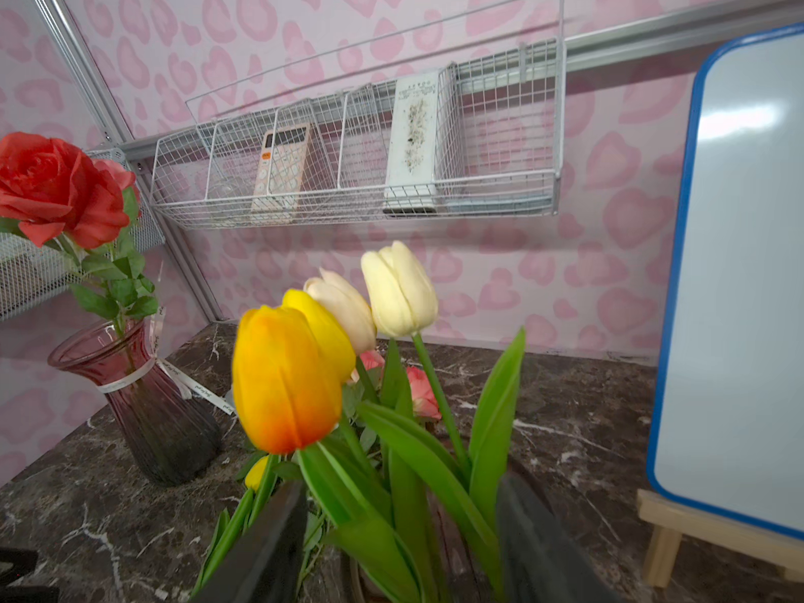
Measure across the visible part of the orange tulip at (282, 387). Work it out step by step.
Actual span ≈ 4.3 cm
Opposite edges: (243, 317), (313, 442)
Span in the image = sqrt((313 - 243)^2 + (442 - 317)^2) = 143 px
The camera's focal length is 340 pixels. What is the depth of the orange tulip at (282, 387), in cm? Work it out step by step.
Distance = focal length * actual span / span in the image = 340 * 4.3 / 143 = 10.2 cm
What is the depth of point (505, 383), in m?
0.160
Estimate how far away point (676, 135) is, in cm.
38.4
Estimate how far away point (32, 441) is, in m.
0.617
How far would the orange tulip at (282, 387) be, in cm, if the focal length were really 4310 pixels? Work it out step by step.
Distance = focal length * actual span / span in the image = 4310 * 4.3 / 143 = 129.6 cm
